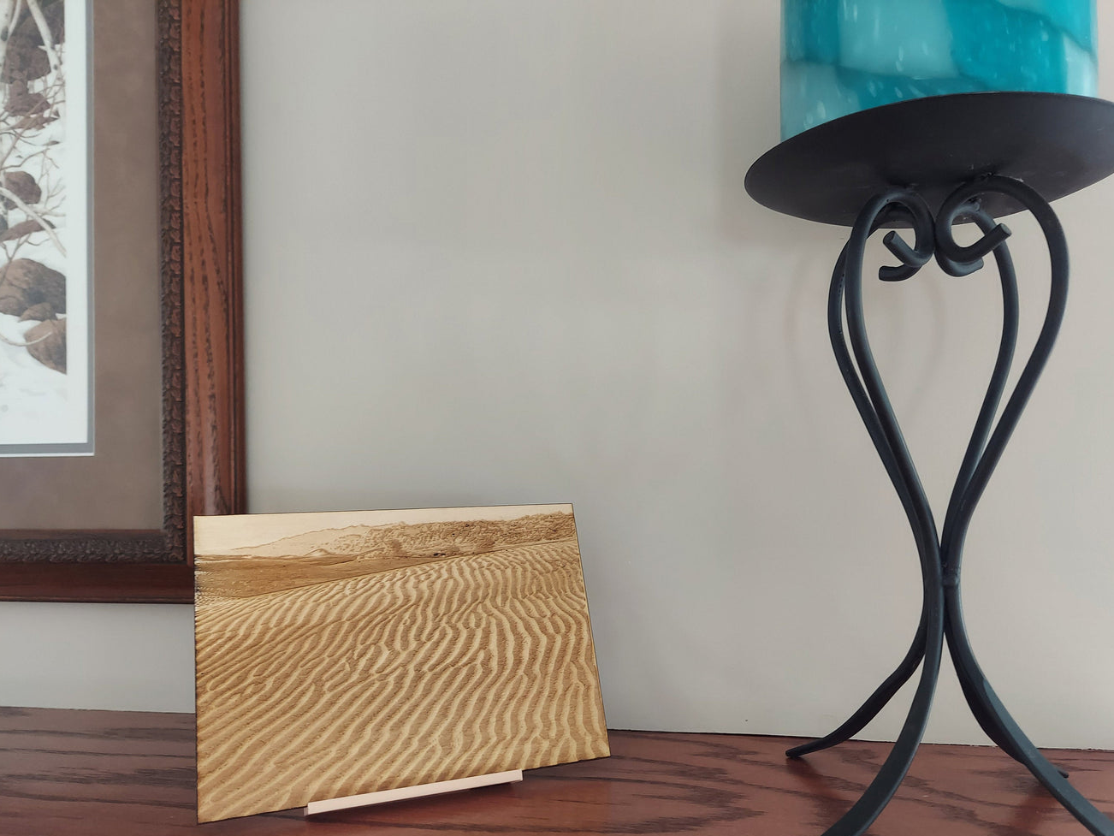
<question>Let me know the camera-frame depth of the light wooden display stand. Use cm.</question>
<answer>31.5</answer>
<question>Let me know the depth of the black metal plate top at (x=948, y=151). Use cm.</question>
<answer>27.5</answer>
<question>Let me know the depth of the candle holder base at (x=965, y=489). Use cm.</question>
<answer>30.5</answer>
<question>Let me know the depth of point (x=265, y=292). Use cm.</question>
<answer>42.3</answer>
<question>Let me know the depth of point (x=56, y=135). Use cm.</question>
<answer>43.0</answer>
